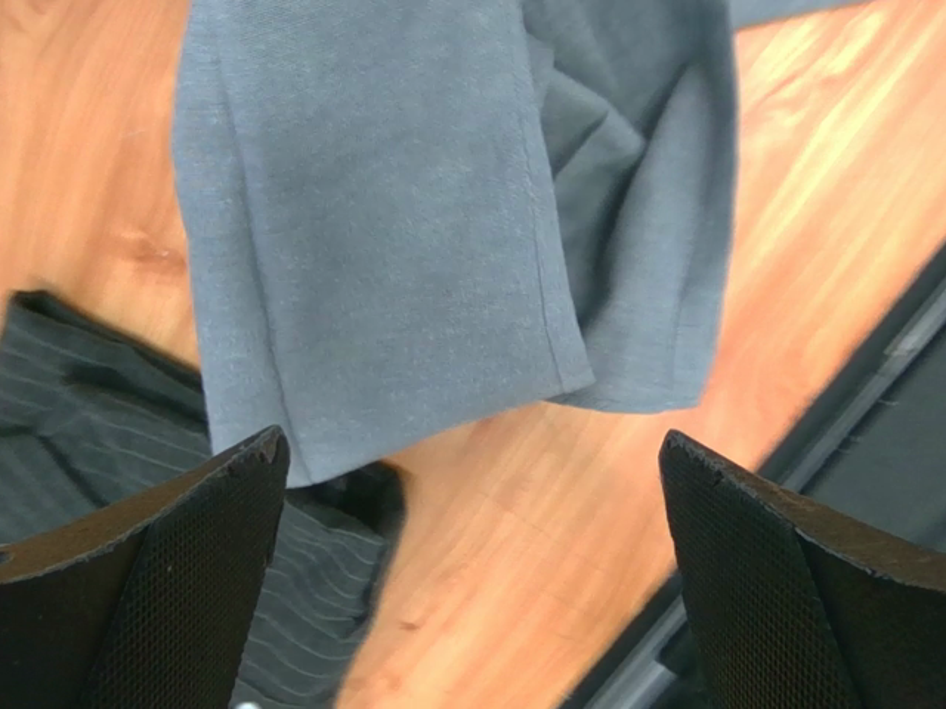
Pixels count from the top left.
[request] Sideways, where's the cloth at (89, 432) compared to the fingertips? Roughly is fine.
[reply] Maybe 7 in left.
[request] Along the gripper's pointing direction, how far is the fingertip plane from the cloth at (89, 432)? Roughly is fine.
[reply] 3 in from the fingertips.
